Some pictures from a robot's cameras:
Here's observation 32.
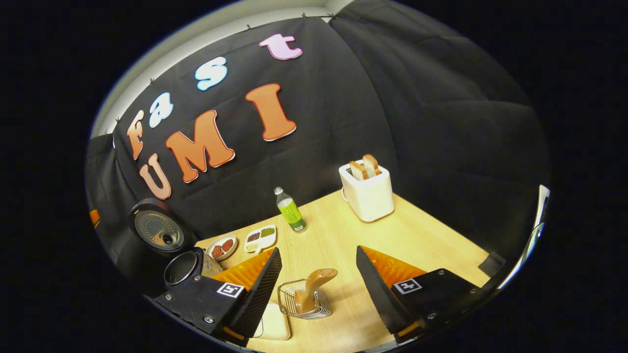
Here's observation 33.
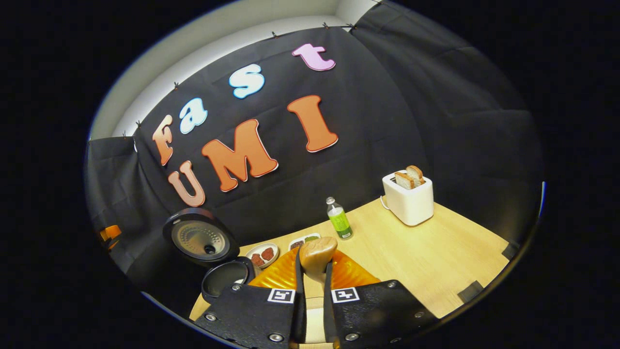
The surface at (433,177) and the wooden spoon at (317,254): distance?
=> Approximately 946 mm.
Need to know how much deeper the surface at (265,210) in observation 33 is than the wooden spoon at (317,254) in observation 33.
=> Approximately 703 mm.
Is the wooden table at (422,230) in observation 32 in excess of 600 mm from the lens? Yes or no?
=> No.
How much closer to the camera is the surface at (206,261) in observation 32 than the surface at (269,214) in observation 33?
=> 478 mm.
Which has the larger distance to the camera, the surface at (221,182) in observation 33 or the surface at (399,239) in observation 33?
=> The surface at (221,182) in observation 33.
